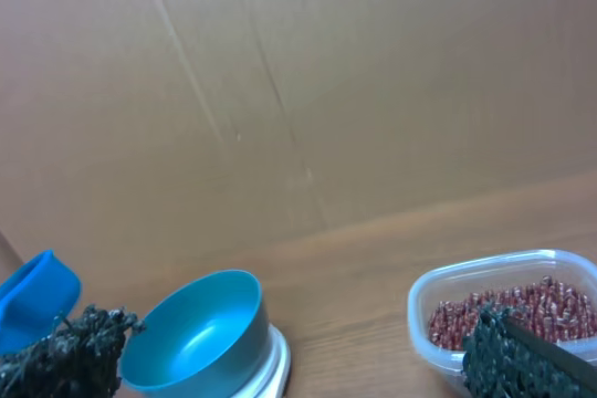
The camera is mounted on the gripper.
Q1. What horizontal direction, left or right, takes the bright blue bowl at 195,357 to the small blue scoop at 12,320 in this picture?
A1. Left

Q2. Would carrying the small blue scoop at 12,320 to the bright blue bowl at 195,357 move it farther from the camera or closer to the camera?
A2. Farther

